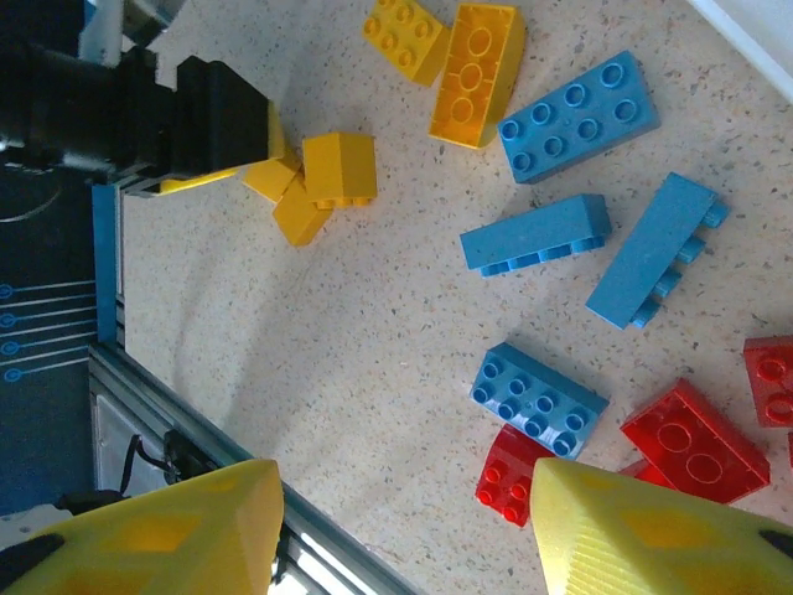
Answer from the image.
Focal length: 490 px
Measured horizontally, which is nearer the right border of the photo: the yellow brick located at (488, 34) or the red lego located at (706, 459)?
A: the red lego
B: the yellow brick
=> A
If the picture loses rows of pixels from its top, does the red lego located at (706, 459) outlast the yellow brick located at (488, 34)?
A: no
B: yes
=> B
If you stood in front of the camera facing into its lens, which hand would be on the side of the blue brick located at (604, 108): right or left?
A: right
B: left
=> B
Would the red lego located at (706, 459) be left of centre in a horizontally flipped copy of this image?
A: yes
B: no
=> A
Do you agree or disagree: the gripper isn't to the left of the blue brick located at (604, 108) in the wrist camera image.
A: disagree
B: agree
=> A
